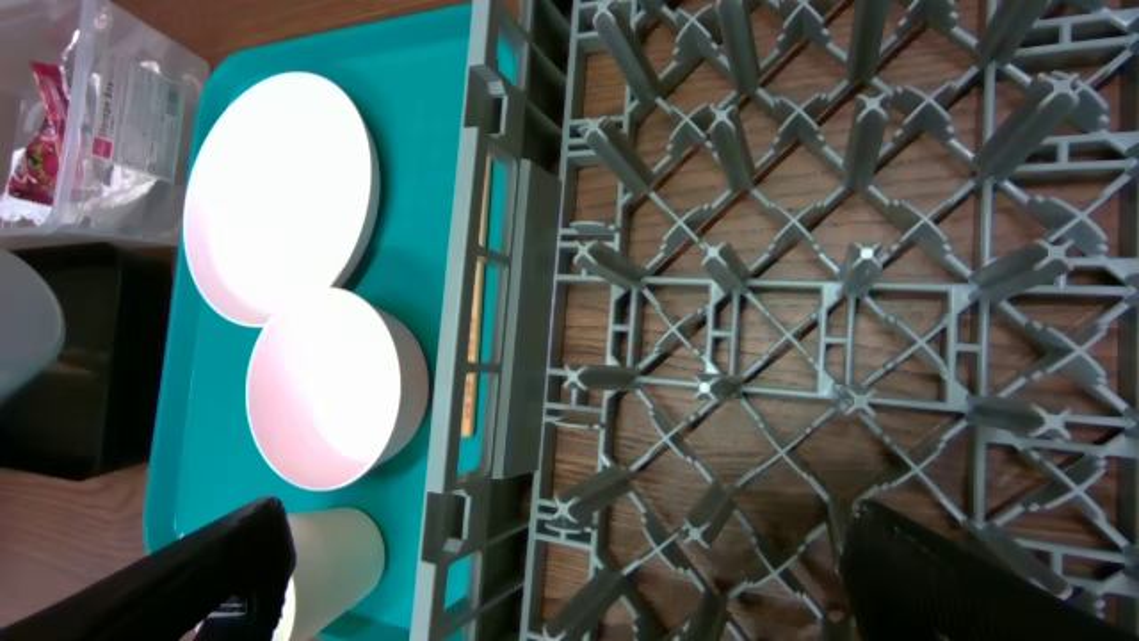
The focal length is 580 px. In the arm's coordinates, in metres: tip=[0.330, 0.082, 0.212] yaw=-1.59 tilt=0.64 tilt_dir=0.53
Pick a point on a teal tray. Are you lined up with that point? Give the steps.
Teal tray: at (394, 61)
Spot straight below the gripper: (720, 429)
Offset right in the picture ~ -0.218 m
Offset up in the picture ~ 0.247 m
Picture right, in the arm's axes = (cos(yaw), sin(yaw)) = (cos(-1.59), sin(-1.59)) = (-0.019, -1.000)
Picture up, in the arm's axes = (-sin(yaw), cos(yaw)) = (1.000, -0.019)
Move = offset right * picture right + offset up * picture up = -0.218 * (-0.019, -1.000) + 0.247 * (1.000, -0.019) = (0.251, 0.213) m
Target = tip + move = (0.330, 0.082) + (0.251, 0.213) = (0.581, 0.295) m
Distance to move = sqrt(0.251**2 + 0.213**2) = 0.329 m
Lined up (within 0.02 m)? 0.329 >= 0.02, so no
